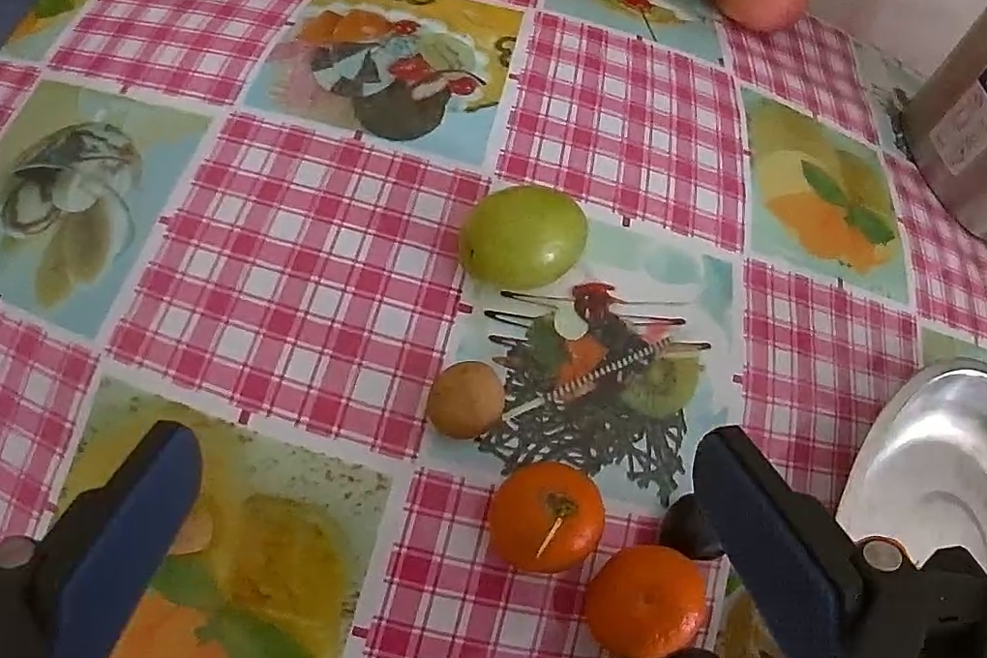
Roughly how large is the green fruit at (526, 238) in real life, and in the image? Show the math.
Physical size ≈ 4.8 cm
Opposite edges: (460, 238), (586, 238)
Size in the image = 586 − 460 = 126 px
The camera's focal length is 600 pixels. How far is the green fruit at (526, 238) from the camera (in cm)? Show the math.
Distance from the camera = focal length × physical size ÷ size in the image = 600 × 4.8 ÷ 126 = 22.9 cm
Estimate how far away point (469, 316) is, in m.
0.23
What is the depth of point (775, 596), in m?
0.07
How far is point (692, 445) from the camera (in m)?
0.21
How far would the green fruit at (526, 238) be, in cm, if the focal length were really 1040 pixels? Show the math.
Distance from the camera = focal length × physical size ÷ size in the image = 1040 × 4.8 ÷ 126 = 39.6 cm
